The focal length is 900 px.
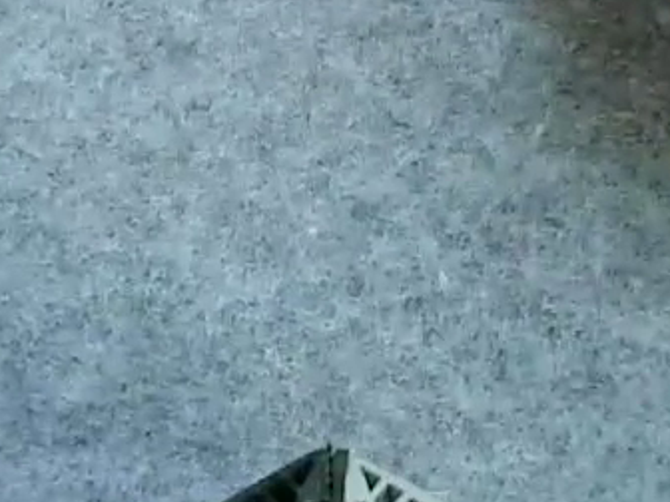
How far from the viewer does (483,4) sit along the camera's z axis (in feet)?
0.552

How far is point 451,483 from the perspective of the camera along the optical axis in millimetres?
141

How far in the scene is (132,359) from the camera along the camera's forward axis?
0.148 metres

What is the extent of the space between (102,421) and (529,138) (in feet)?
0.286

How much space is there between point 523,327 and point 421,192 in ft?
0.096

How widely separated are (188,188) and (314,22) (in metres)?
0.038

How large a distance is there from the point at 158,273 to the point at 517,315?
0.061 meters

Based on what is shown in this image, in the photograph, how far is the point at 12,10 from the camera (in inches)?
6.57

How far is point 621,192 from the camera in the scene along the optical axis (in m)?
0.156

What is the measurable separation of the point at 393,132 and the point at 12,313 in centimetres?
7.1

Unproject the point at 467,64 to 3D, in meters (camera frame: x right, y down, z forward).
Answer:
(0.024, -0.033, 0.164)

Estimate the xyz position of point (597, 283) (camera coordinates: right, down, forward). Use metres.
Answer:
(0.045, 0.006, 0.151)

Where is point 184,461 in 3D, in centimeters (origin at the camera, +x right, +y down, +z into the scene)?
(-2.4, 3.4, 14.3)

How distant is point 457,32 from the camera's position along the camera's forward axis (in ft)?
0.545

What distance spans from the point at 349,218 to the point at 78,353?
5.0 cm

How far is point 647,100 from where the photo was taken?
0.162 meters

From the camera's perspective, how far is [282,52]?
0.540ft

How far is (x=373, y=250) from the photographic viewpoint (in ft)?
0.503
